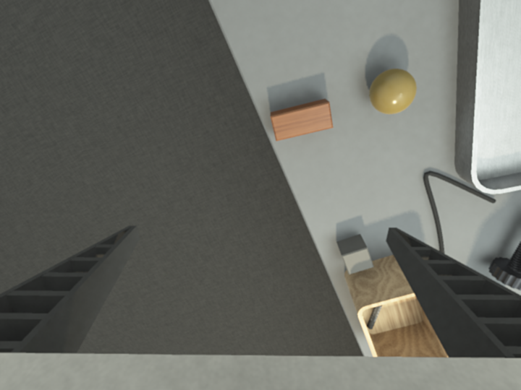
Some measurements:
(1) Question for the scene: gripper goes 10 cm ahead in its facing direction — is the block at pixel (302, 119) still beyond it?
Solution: yes
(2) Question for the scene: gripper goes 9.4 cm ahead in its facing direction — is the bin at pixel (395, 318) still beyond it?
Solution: yes
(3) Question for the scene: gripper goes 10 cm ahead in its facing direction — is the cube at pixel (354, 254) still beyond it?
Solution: yes
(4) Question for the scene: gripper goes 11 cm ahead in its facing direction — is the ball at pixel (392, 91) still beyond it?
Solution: yes
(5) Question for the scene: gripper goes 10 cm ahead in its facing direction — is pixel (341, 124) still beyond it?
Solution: yes
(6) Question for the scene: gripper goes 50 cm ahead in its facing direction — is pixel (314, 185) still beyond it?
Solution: no
